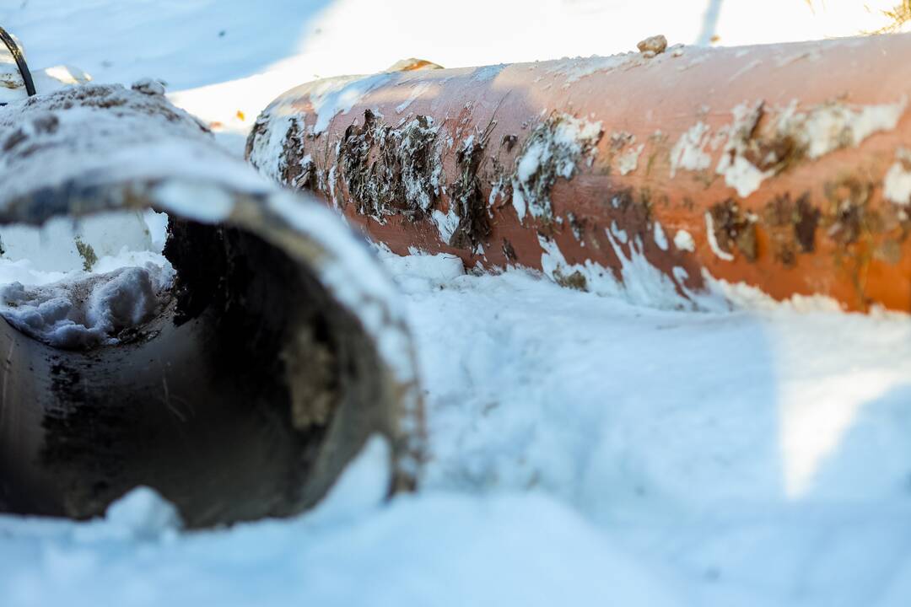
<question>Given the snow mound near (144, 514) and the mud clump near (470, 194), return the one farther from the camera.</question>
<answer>The mud clump sits farther back.</answer>
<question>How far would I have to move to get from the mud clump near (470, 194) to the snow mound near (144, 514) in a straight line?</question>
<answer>675 mm</answer>
